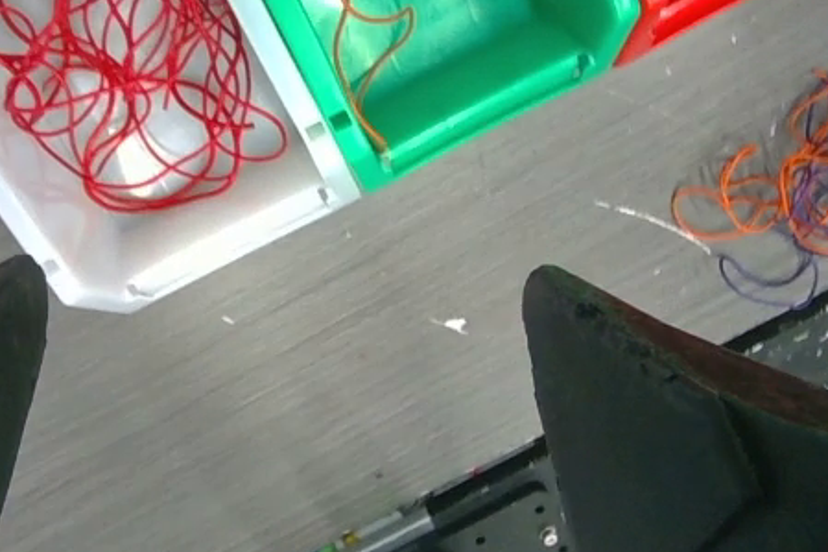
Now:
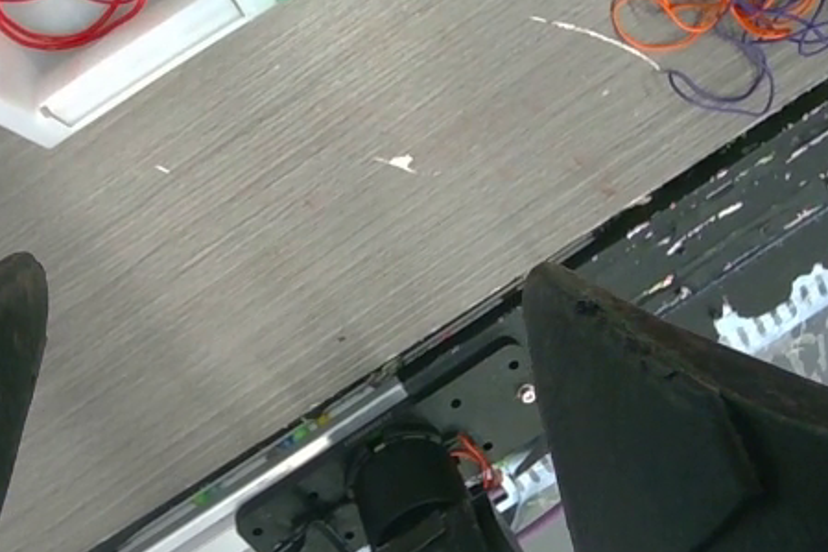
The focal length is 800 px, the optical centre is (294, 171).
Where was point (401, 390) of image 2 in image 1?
[429, 522]
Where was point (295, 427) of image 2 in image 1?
[325, 547]
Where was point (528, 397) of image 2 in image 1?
[550, 540]
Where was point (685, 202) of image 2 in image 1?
hidden
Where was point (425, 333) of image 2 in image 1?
[458, 473]
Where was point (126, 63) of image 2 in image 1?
[213, 247]
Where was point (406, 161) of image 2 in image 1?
[460, 324]
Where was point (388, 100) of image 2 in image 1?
[450, 269]
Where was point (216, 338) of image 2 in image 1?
[260, 470]
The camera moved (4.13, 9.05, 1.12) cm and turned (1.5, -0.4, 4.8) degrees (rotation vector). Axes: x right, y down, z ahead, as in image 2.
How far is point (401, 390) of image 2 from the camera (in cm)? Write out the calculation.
Same point in image 1: (429, 522)
Lens distortion: small
With the camera's turn undone = (429, 522) rotated by (-1.5, 0.4, -4.8) degrees = (467, 535)
Disparity in y = 535 - 390 = 145 px
Pixels from centre = 535 - 171 = 364 px
Depth = (focal length * move down - pixels from centre * move ahead) / disparity = (800 * 9.05 - 364 * 1.12) / 145 = (7240 - 407.68) / 145 = 6832.32 / 145 = 47.1 cm
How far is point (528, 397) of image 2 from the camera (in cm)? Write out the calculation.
Same point in image 1: (550, 540)
Lens distortion: small
With the camera's turn undone = (550, 540) rotated by (-1.5, 0.4, -4.8) degrees = (591, 543)
Disparity in y = 543 - 397 = 146 px
Pixels from centre = 543 - 171 = 372 px
Depth = (focal length * move down - pixels from centre * move ahead) / disparity = (800 * 9.05 - 372 * 1.12) / 146 = (7240 - 416.64) / 146 = 6823.36 / 146 = 46.7 cm
